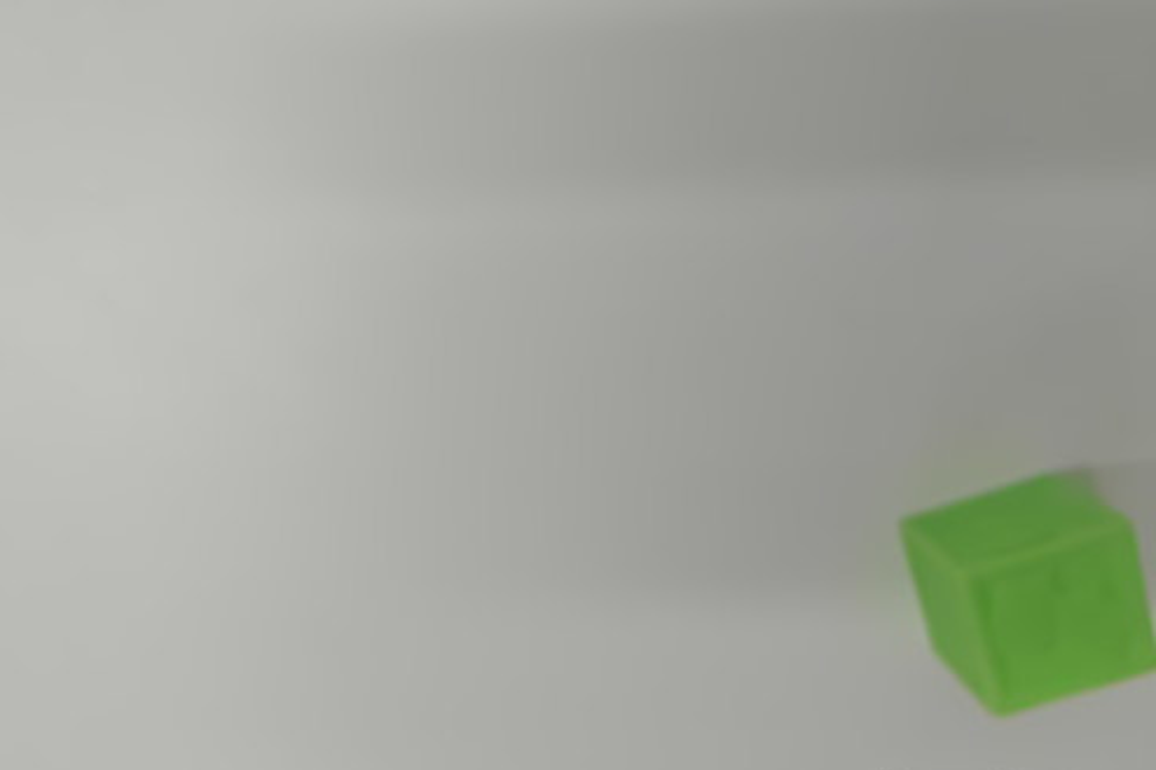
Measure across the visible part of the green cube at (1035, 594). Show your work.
Physical span ≈ 7.3 cm
Opposite edges: (1003, 488), (1066, 696)
Apparent span = √((1066 − 1003)² + (696 − 488)²) = 217 px
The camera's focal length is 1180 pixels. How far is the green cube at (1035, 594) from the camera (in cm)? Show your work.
Depth = focal length × physical span ÷ apparent span = 1180 × 7.3 ÷ 217 = 39.7 cm
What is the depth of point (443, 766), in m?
0.457
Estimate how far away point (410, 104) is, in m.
0.390
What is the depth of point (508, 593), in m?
0.436
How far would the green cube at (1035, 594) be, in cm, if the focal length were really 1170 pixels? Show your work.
Depth = focal length × physical span ÷ apparent span = 1170 × 7.3 ÷ 217 = 39.4 cm
